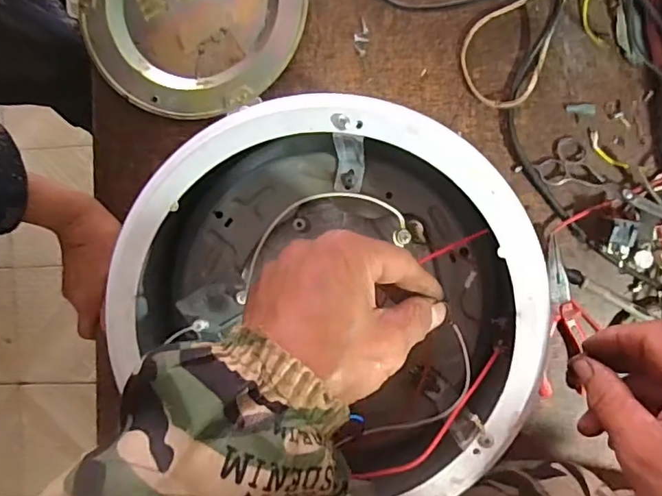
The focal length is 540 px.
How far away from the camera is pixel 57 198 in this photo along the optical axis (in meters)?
0.45

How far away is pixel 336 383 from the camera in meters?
0.25

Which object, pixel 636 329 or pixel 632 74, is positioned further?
pixel 632 74

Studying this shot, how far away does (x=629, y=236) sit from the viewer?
0.45 meters

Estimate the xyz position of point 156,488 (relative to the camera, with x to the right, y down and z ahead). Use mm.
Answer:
(-71, 97, 226)

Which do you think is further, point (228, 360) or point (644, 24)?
point (644, 24)

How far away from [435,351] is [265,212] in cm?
14.5

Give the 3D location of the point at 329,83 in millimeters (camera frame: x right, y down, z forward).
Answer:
(-1, -151, 486)

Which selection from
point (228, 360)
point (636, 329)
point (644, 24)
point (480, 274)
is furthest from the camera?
point (644, 24)

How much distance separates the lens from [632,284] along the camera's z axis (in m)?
0.48

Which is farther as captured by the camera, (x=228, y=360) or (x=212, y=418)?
(x=228, y=360)

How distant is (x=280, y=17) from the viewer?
469mm

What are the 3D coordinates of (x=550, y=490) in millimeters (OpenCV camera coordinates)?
(164, 180, 406)

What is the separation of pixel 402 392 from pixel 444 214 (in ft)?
0.39

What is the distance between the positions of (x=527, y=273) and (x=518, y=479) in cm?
19.8

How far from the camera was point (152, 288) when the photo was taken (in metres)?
0.39

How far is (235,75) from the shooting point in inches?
18.90

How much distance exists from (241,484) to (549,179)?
1.248ft

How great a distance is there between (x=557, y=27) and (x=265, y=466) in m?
0.44

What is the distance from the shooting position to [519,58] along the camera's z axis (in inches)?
18.74

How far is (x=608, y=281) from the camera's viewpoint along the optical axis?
19.04 inches

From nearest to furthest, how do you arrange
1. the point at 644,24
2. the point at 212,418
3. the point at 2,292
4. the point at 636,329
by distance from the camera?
the point at 212,418 → the point at 636,329 → the point at 644,24 → the point at 2,292

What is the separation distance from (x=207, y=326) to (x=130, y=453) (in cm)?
12.0
